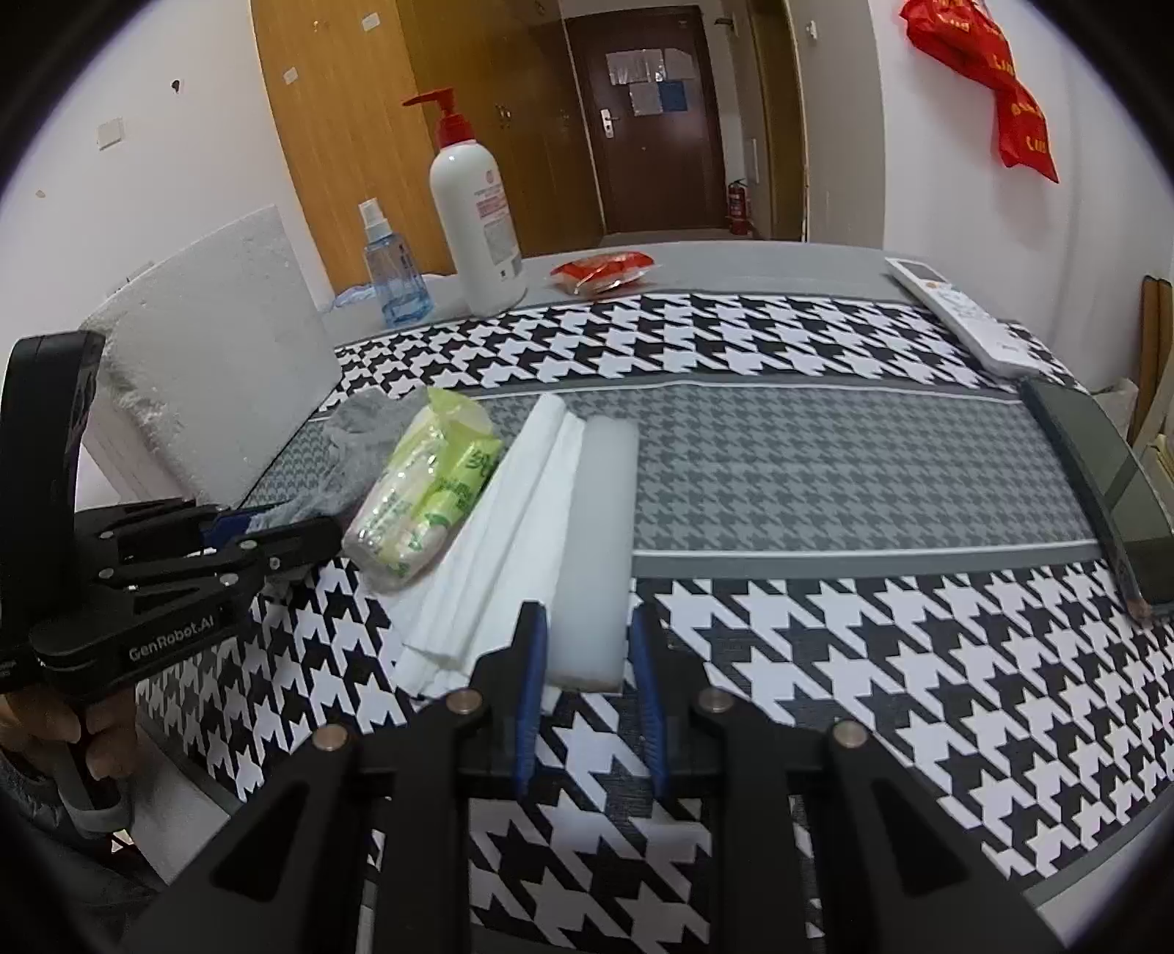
Which lies at a shorter distance from the camera: the white foam roll near x=588, y=610 or the remote near x=935, y=296? The white foam roll
Test: the white foam roll near x=588, y=610 width greater than 0.4 inches? Yes
how far is the white foam roll near x=588, y=610 from the remote near x=935, y=296 in real life
Measure in inches. Round it. Don't use digits. Thirteen inches
